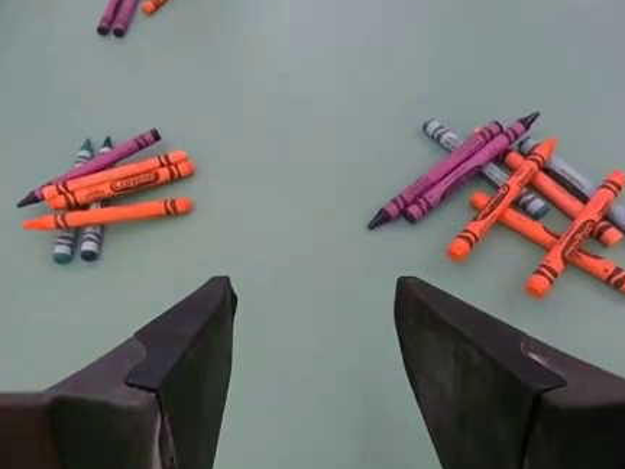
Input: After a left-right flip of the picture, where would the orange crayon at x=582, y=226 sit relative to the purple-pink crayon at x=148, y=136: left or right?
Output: left
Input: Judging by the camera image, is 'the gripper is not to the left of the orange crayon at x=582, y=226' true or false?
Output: false
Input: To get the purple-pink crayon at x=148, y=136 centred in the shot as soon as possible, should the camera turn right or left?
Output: left
